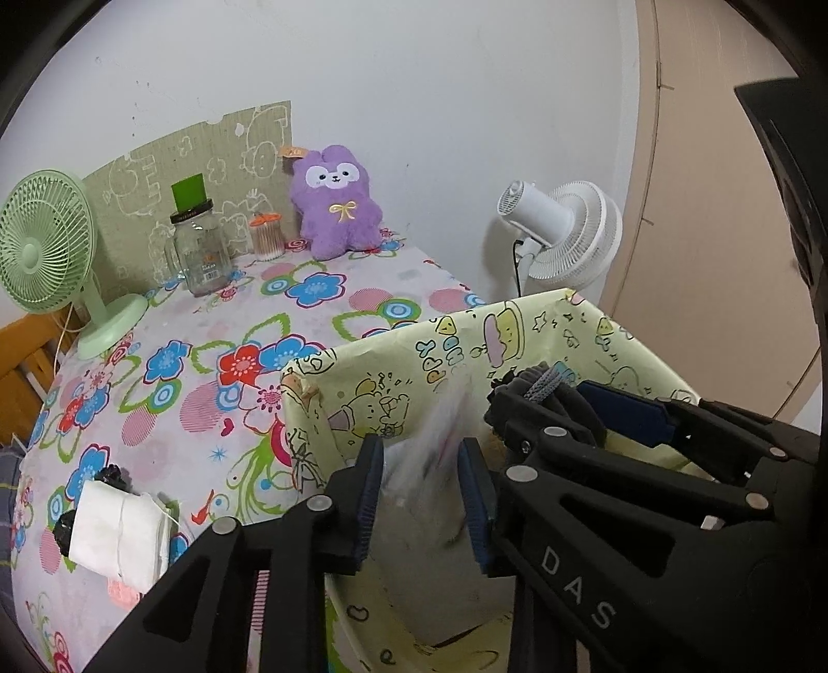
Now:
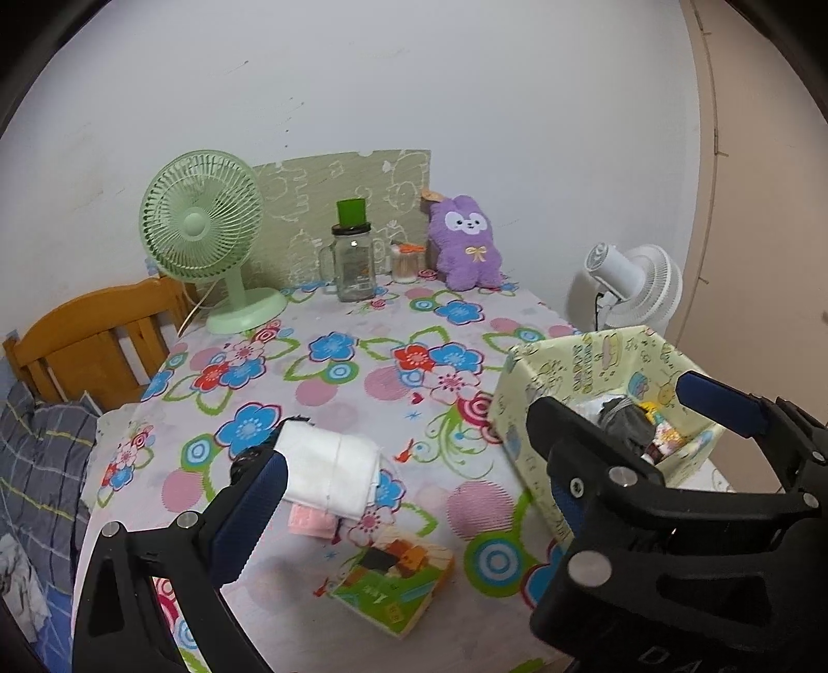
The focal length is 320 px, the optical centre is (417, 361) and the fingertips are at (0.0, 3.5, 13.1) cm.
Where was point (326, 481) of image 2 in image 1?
[115, 555]
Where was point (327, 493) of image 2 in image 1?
[118, 569]
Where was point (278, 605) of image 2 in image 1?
out of view
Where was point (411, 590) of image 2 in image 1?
out of view
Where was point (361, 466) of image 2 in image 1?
[146, 535]
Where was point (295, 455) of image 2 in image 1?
[87, 524]
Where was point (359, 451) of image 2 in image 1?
[142, 516]
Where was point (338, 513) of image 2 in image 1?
[136, 589]
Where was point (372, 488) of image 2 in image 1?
[159, 563]
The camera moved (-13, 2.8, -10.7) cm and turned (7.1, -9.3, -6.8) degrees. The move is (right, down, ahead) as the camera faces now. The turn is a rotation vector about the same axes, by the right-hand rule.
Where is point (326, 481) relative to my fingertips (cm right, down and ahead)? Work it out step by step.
In image 1: (115, 555)
Lens distortion: too large to triangulate
Depth by eye ≈ 23.2 cm
Right of the camera ≈ -7.1 cm
Down from the camera ≈ 9.4 cm
From the fingertips = (right, down, depth) - fingertips = (-7.1, 9.4, 23.2) - (0.0, 3.5, 13.1) = (-7.1, 5.9, 10.1) cm
Between the fingers? no
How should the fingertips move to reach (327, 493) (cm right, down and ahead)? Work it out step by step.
In image 1: (118, 569)
Lens distortion: too large to triangulate
Depth by eye ≈ 22.7 cm
Right of the camera ≈ -7.0 cm
Down from the camera ≈ 10.2 cm
From the fingertips = (right, down, depth) - fingertips = (-7.0, 10.2, 22.7) - (0.0, 3.5, 13.1) = (-7.0, 6.7, 9.6) cm
Between the fingers? no
